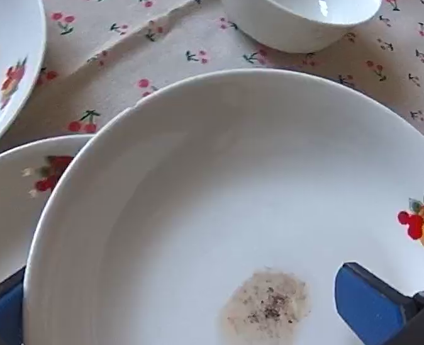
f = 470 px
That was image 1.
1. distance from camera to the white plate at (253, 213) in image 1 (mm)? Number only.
168
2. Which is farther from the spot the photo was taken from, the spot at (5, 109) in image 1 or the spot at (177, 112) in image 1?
spot at (5, 109) in image 1
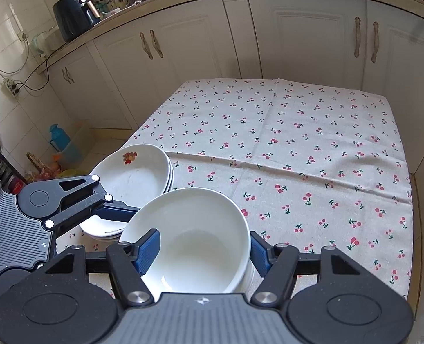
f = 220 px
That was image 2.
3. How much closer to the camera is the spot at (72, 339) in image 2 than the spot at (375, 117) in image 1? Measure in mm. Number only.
145
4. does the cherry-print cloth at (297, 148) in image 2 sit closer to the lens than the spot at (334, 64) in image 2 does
Yep
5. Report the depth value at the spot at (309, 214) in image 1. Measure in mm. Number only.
175
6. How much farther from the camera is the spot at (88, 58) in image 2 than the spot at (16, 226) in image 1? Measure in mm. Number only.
791
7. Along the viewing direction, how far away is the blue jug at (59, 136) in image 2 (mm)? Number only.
1341
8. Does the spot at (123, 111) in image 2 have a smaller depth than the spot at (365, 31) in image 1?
Nope
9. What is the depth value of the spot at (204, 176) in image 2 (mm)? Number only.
341
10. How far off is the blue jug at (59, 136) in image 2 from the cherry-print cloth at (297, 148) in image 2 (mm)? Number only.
1665
